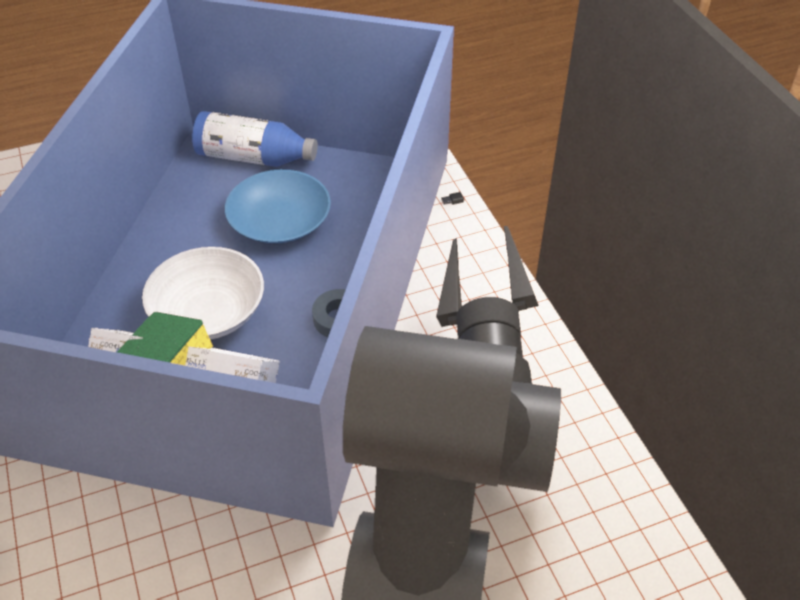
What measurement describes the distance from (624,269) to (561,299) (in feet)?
1.030

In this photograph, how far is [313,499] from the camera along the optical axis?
926mm

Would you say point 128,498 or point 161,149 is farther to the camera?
point 161,149

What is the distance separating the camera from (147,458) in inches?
37.16

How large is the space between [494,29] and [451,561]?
239.8 cm

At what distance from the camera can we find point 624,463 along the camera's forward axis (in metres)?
1.011

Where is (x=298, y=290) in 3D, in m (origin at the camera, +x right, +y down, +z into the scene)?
(-0.128, -0.012, 1.176)

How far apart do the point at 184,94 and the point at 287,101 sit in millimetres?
156

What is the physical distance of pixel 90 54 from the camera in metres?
2.791

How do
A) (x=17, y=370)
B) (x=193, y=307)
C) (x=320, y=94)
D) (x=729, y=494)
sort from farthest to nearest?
(x=729, y=494)
(x=320, y=94)
(x=193, y=307)
(x=17, y=370)

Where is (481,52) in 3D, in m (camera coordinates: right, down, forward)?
(0.245, -0.744, 2.794)

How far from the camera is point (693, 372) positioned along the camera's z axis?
1558 millimetres

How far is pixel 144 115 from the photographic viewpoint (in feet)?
4.049

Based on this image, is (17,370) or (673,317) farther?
(673,317)

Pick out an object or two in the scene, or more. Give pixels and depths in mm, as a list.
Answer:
- bowl (277,206): 1274 mm

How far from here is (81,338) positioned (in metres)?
1.125

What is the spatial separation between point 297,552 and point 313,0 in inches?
94.03

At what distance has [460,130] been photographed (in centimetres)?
254.7
